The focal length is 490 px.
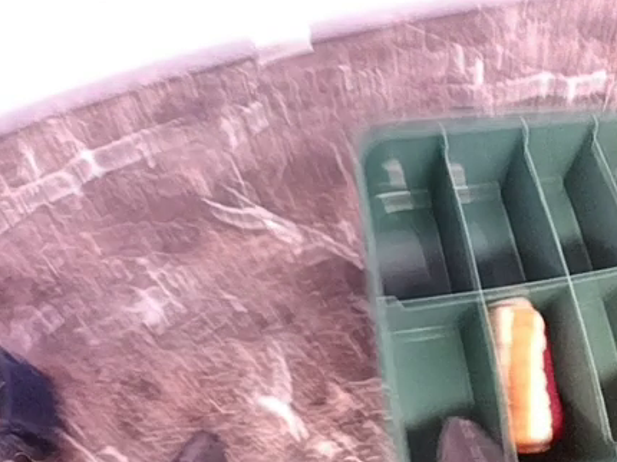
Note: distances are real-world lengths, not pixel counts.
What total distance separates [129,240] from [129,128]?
0.124 metres

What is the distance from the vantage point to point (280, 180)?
0.407 meters

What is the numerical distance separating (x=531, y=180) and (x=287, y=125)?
219mm

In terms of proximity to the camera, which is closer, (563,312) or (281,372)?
(563,312)

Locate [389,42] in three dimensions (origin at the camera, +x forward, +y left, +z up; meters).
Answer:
(0.483, -0.084, 0.196)

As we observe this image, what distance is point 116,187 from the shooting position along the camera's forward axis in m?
0.414

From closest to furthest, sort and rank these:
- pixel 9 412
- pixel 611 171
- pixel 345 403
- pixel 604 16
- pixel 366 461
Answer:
pixel 9 412, pixel 366 461, pixel 345 403, pixel 611 171, pixel 604 16

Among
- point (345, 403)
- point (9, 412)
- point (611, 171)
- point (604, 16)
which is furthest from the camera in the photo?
point (604, 16)

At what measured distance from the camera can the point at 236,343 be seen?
0.342 metres

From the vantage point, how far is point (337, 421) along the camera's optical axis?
1.020 feet

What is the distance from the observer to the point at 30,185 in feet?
1.386

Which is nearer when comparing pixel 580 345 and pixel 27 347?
pixel 580 345

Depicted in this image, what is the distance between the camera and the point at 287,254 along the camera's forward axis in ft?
1.224

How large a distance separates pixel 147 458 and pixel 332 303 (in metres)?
0.172

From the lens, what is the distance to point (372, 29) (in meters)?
0.494

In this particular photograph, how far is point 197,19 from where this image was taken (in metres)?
0.461

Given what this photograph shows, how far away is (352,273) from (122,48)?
32.8 centimetres

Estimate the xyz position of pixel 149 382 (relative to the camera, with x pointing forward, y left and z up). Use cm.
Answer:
(33.0, 11.3, -10.9)

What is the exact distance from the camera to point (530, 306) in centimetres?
28.6

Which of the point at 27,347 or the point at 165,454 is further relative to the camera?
the point at 27,347

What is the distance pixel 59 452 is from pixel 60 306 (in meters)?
0.117

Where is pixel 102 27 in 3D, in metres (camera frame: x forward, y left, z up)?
(0.432, 0.207, 0.198)

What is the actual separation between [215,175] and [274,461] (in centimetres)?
23.4
